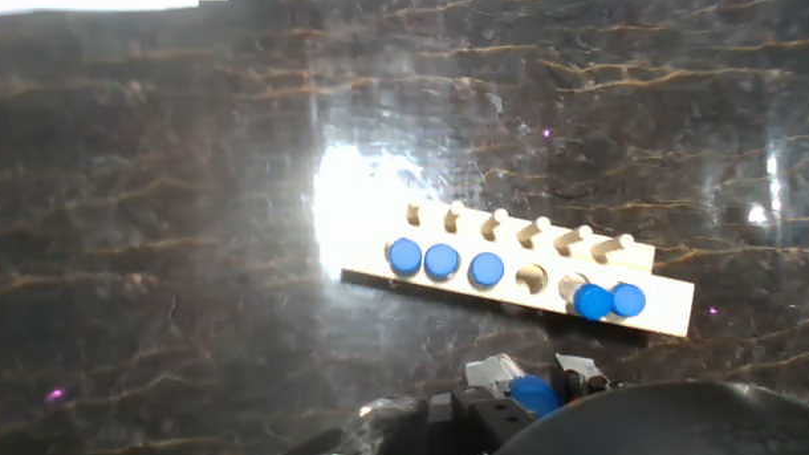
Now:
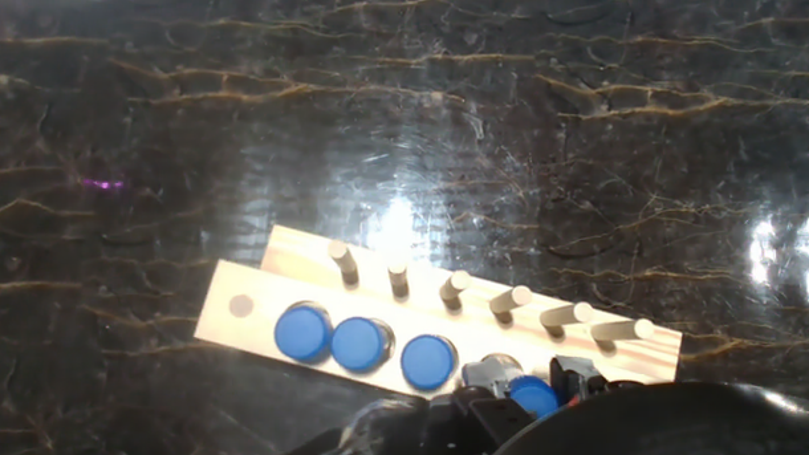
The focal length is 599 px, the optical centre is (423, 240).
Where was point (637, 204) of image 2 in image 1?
[619, 155]
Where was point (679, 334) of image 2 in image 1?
[653, 248]
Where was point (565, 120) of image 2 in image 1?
[563, 93]
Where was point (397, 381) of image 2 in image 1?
[464, 285]
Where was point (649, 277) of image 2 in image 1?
[630, 209]
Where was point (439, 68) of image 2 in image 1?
[466, 59]
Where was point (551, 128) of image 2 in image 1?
[552, 100]
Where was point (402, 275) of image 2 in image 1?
[457, 217]
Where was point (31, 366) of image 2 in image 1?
[186, 301]
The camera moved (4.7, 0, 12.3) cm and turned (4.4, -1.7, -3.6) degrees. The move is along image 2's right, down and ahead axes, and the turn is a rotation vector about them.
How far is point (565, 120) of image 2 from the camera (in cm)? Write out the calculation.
In image 1: (563, 93)
Lens distortion: small
With the camera's turn undone = (563, 93) rotated by (-4.4, 1.7, 3.6) degrees = (587, 150)
Shift in y = 150 - 120 = 30 px
Pixels from centre = 150 - 240 = -90 px
Depth = (focal length * move down - pixels from centre * move ahead) / shift = (599 * 0 - (-90) * 12.3) / 30 = (0 - (-1107)) / 30 = 1107 / 30 = 36.9 cm
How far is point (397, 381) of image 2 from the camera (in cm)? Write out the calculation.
In image 1: (464, 285)
Lens distortion: small
With the camera's turn undone = (464, 285) rotated by (-4.4, 1.7, 3.6) degrees = (478, 335)
Shift in x = 478 - 397 = 81 px
Pixels from centre = 478 - 423 = 55 px
Depth = (focal length * move right - pixels from centre * move ahead) / shift = (599 * 4.7 - 55 * 12.3) / 81 = (2815.3 - 676.5) / 81 = 2138.8 / 81 = 26.4 cm
